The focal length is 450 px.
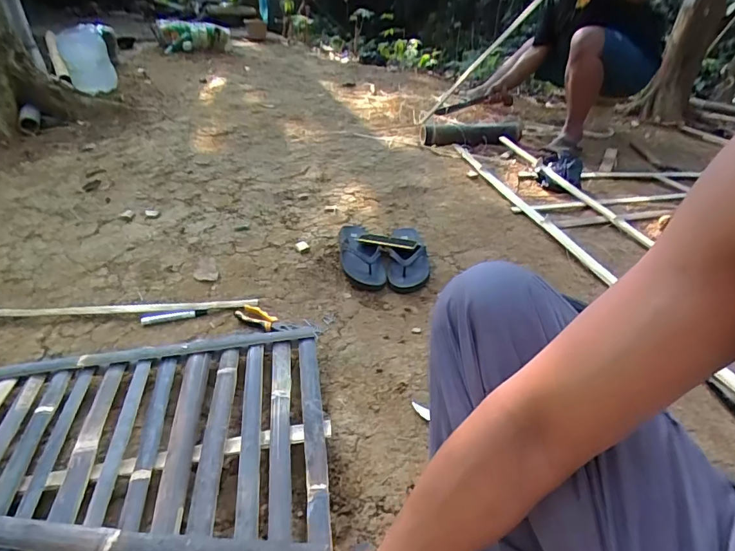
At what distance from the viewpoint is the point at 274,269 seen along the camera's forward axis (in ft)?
4.002

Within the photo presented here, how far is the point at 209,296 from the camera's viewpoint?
3.699 ft

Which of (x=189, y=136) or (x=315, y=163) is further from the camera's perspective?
(x=189, y=136)

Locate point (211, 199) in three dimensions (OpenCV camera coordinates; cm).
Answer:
(-55.7, -27.3, 160.2)

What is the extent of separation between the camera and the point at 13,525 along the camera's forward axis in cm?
59.1

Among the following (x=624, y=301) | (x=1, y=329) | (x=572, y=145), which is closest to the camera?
(x=624, y=301)

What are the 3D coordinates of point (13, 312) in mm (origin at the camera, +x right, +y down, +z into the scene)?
(-869, 91, 1097)

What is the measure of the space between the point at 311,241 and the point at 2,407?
2.579 feet

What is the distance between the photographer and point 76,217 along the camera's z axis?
1.557 meters

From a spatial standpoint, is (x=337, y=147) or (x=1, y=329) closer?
(x=1, y=329)

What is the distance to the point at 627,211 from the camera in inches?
61.06

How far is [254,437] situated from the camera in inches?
28.28

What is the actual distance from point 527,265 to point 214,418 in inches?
35.48

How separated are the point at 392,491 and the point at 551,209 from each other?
1.184 metres

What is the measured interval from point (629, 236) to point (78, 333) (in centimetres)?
155.3

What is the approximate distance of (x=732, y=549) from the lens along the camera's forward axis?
35.5cm

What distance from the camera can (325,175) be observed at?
5.804 feet

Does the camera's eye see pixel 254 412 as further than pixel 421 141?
No

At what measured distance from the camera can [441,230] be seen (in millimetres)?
1368

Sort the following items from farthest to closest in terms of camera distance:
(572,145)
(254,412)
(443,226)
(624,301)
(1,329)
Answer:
(572,145), (443,226), (1,329), (254,412), (624,301)

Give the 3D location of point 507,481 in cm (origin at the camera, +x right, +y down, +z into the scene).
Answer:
(10.7, 15.7, 34.4)

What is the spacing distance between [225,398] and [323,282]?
453 mm

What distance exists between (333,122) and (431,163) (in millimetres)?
734
